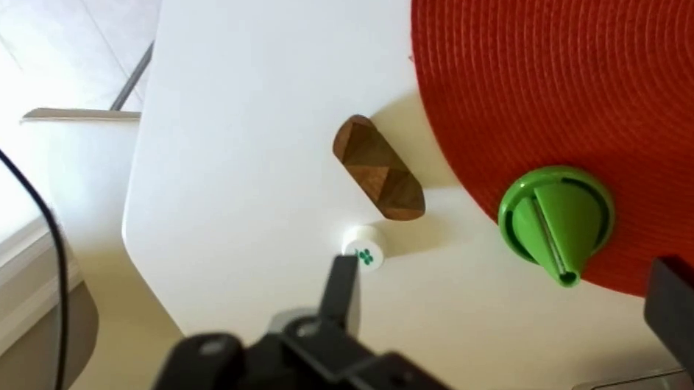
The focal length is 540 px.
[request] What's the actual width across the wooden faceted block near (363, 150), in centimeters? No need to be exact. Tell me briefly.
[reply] Something like 3 centimetres.
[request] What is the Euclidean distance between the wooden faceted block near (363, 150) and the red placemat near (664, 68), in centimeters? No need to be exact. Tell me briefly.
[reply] Approximately 17 centimetres.
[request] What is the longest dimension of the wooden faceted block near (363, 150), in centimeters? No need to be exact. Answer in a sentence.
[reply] My estimate is 7 centimetres.
